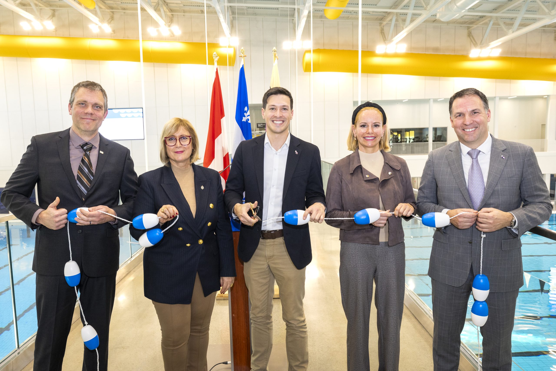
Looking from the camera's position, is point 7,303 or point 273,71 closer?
point 7,303

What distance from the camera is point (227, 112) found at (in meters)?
10.2

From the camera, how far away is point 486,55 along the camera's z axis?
11.2 m

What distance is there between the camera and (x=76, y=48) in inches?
391

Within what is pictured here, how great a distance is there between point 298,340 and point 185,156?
138 cm

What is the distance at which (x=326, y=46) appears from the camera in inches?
453

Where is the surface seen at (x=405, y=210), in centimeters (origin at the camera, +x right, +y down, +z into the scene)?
(72, 14, 184)

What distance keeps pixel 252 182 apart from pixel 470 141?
1280 millimetres

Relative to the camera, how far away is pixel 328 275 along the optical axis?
4.43m

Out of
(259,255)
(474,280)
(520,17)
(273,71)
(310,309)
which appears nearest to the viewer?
(474,280)

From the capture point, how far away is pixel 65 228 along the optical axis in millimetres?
1817

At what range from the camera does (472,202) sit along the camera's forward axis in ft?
5.92

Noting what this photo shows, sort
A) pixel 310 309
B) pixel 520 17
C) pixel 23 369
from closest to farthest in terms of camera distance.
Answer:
1. pixel 23 369
2. pixel 310 309
3. pixel 520 17

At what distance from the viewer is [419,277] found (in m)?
3.43

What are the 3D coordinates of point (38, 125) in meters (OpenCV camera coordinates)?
(-7.92, -2.00, 10.80)

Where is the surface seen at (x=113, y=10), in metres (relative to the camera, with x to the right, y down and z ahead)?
(-5.31, -5.64, 10.55)

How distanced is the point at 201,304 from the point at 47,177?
43.9 inches

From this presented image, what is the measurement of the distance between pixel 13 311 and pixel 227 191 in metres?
1.96

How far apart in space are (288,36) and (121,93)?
5804 millimetres

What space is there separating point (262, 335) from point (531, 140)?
15.6 meters

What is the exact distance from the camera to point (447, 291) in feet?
6.01

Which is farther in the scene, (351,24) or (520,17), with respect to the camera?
(351,24)
